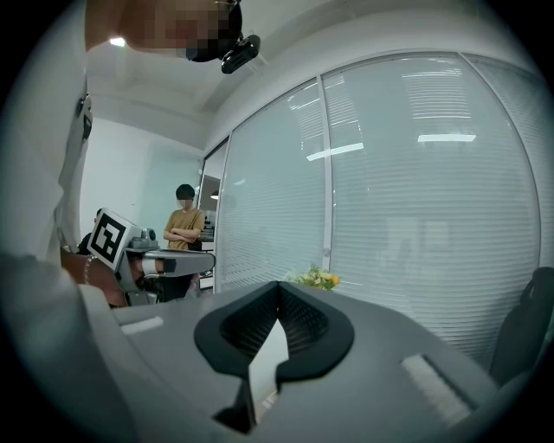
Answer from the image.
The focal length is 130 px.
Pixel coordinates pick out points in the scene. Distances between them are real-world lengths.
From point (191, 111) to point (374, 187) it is 118.4 inches.
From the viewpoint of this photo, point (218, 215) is 50.7 inches away.
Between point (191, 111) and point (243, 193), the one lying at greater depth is point (191, 111).
